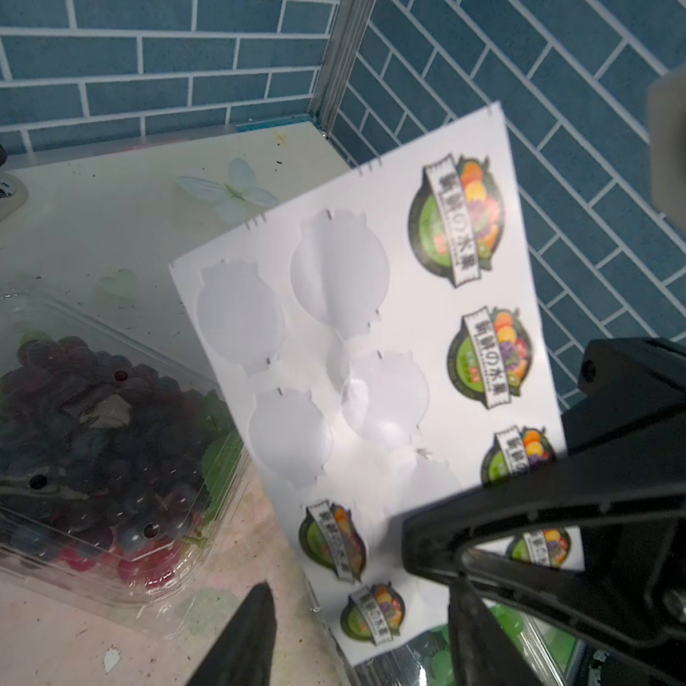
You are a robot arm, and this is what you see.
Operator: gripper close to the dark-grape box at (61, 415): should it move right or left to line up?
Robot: left
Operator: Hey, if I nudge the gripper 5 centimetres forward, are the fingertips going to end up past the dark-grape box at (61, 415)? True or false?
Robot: false
